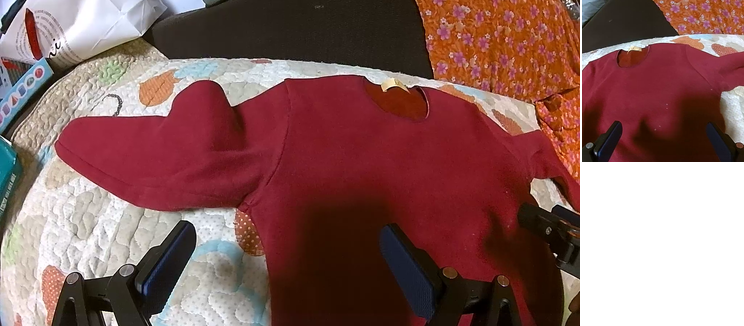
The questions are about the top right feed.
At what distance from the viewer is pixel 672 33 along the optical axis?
0.40 m

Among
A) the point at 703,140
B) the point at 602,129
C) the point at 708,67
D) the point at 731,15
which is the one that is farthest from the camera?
the point at 731,15

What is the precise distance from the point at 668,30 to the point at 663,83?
0.27 meters

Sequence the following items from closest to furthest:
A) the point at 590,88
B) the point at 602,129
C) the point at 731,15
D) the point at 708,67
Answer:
the point at 602,129, the point at 708,67, the point at 590,88, the point at 731,15

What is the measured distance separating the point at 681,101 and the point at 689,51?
147 mm

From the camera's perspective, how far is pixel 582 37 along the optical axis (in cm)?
40.3

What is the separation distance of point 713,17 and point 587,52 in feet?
1.95

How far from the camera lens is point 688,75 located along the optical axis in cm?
21.0

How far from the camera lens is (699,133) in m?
0.14

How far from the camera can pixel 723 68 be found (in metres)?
0.20

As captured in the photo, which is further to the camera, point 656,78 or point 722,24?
point 722,24

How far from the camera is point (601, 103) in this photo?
21.0 centimetres

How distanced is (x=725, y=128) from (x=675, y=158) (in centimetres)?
10.4

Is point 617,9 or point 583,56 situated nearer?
point 617,9

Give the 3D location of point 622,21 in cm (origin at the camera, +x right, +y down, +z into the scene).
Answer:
(-15.9, -24.0, 36.4)

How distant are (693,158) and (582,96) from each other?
291mm

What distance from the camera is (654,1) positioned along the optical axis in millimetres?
309

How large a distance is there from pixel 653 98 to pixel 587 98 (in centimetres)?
17.4

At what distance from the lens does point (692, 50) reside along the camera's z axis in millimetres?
268

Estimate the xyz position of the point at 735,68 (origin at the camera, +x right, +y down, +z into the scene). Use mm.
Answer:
(161, -31, 203)

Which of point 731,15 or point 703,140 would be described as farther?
point 731,15

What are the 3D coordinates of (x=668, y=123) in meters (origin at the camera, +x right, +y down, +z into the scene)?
(0.008, 0.064, 0.153)

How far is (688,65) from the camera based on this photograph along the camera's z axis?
229 mm
